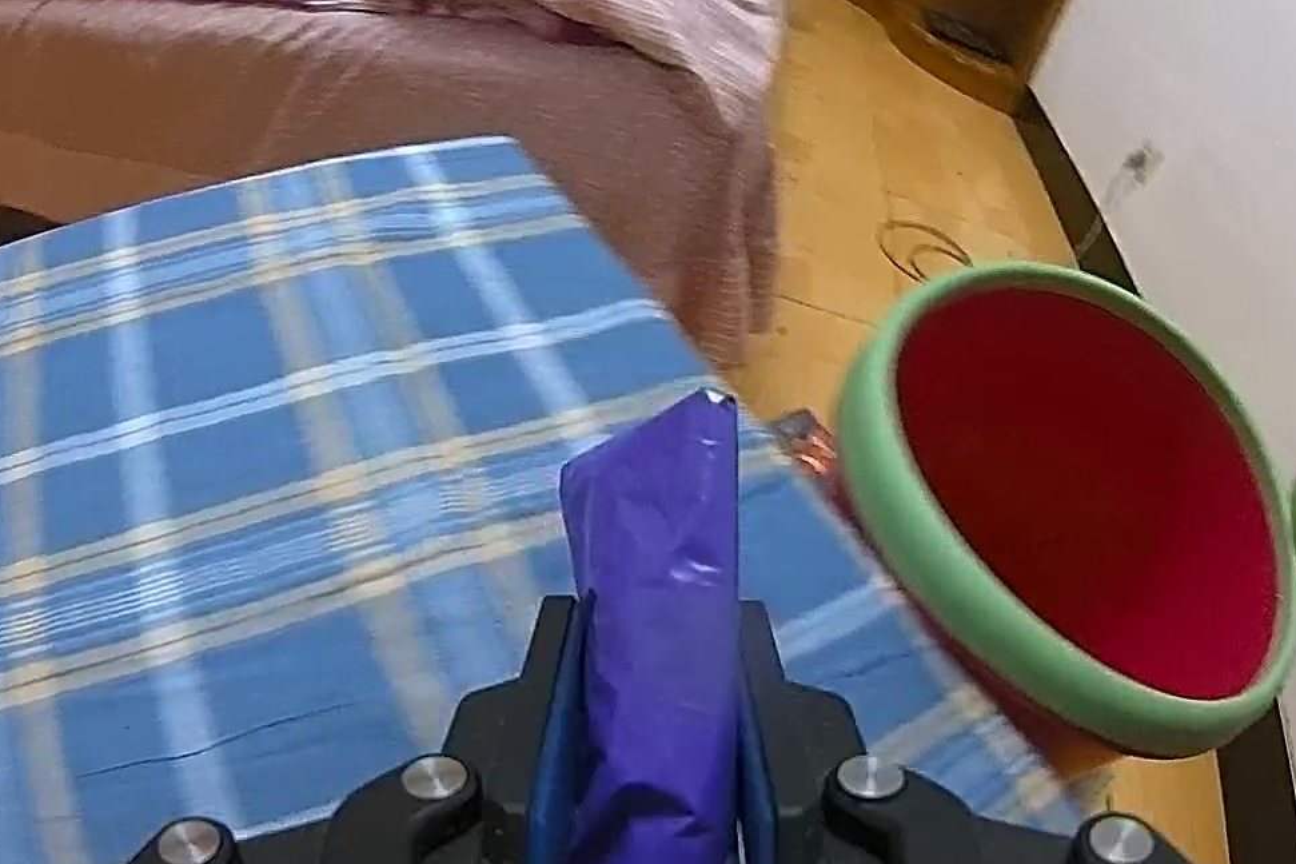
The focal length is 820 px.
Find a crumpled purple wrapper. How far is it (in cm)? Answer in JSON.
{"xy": [656, 679], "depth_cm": 9.3}
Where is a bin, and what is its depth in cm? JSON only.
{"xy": [1069, 518], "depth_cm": 44.8}
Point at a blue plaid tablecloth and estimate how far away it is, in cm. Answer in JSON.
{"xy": [48, 545], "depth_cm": 20.7}
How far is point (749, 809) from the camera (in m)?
0.08
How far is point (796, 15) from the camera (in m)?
2.43
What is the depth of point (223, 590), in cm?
21.6
